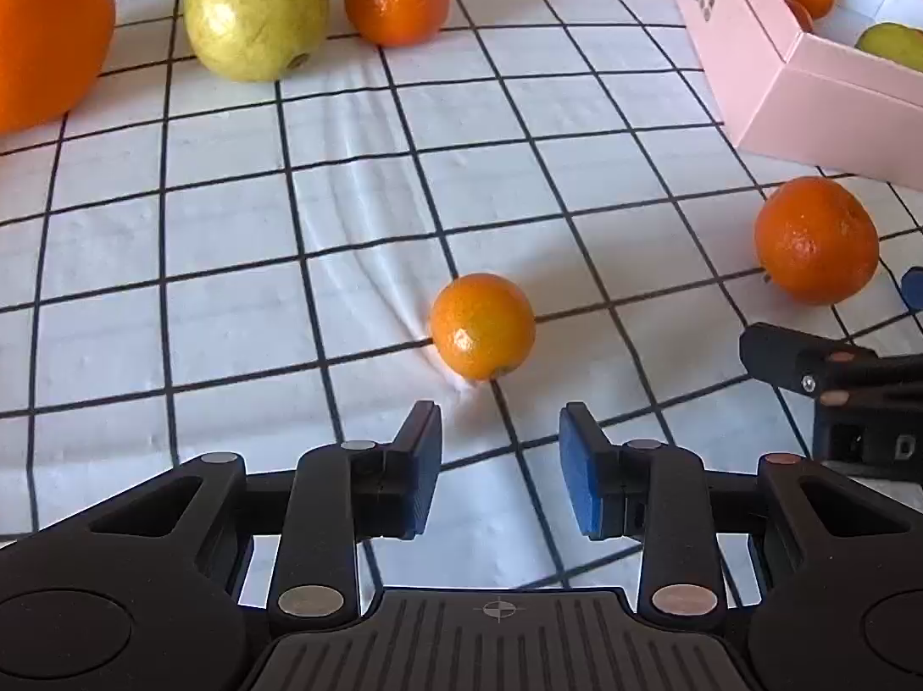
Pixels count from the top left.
(1) Starting at the yellow-green fruit at [256, 1] and applying the offset to the small orange at [482, 325] twice, on which side of the small orange at [482, 325] do you land, right or left?
Solution: right
(2) Which of the small orange at [482, 325] or the yellow-green fruit at [256, 1] could be slid right, as the camera sees it, without getting any closer to the other?
Solution: the small orange
(3) Ranked by vertical place in the image, with rank 1 nearest the top edge, which of the small orange at [482, 325] or the yellow-green fruit at [256, 1] has the higher-numbered rank?
Solution: the small orange
